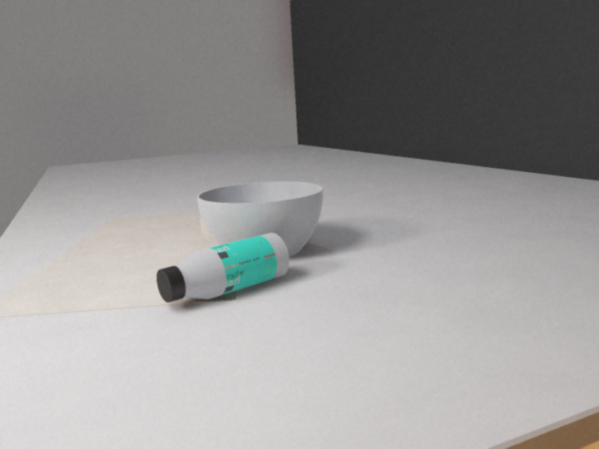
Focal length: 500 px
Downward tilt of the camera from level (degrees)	13
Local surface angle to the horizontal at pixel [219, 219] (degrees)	80
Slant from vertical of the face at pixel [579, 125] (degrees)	0
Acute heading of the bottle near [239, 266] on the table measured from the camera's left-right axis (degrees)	40
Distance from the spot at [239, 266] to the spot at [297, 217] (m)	0.107
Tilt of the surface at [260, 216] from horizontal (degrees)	82
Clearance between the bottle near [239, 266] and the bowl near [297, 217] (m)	0.014
